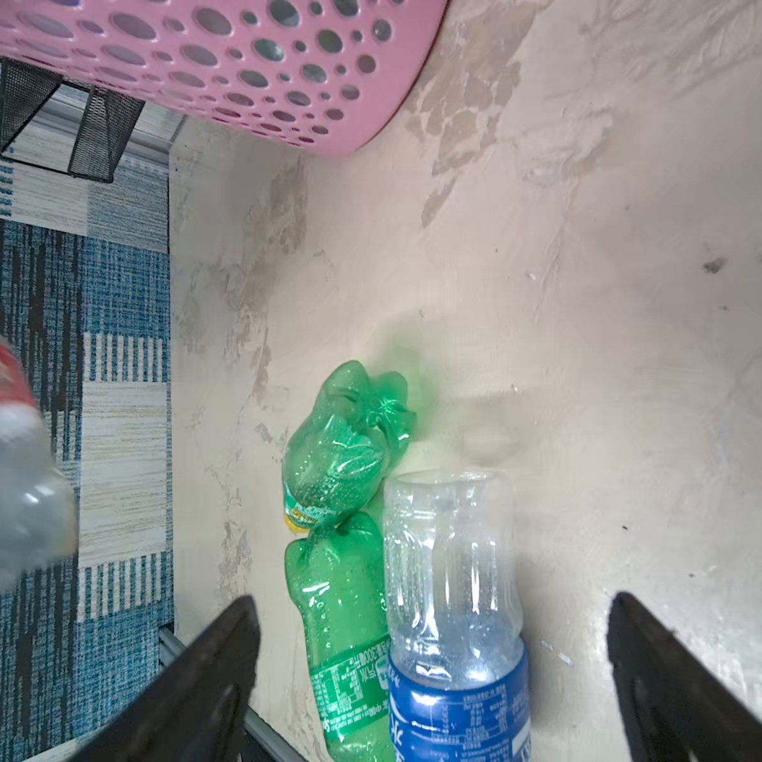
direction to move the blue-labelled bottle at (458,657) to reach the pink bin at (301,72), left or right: left
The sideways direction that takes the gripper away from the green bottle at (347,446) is right.
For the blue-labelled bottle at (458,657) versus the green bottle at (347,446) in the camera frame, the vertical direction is down.
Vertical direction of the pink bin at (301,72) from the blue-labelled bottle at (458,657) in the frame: up
